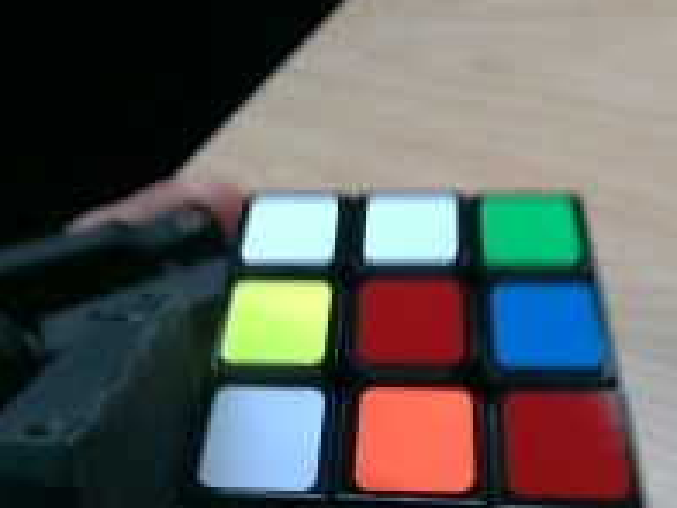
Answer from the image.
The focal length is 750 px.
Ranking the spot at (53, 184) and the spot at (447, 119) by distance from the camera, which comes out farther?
spot at (53, 184)
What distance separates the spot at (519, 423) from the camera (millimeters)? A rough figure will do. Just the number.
103
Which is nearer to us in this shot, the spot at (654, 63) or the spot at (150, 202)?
spot at (150, 202)
